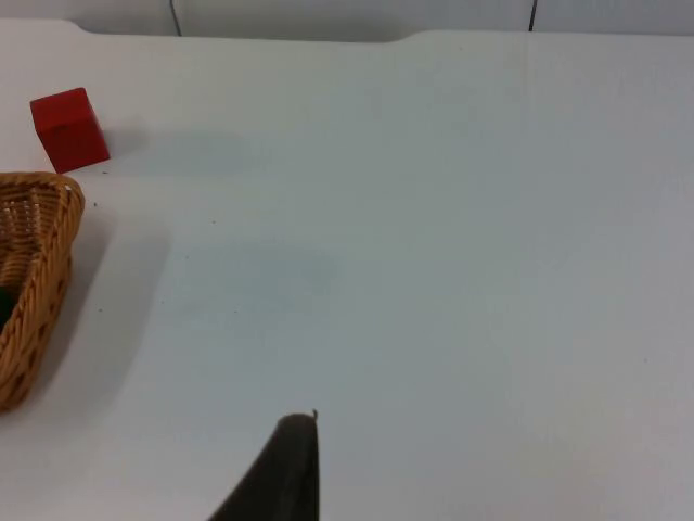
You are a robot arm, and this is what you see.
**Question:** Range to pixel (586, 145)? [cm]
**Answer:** 59.4 cm.

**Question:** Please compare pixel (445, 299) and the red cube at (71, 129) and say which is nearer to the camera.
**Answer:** Pixel (445, 299).

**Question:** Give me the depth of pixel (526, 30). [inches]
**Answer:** 28.5 in.

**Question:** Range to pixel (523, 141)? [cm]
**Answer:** 60.2 cm.

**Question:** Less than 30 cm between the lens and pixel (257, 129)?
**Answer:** Nope.

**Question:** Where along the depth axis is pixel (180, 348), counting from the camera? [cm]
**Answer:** 47.2 cm.

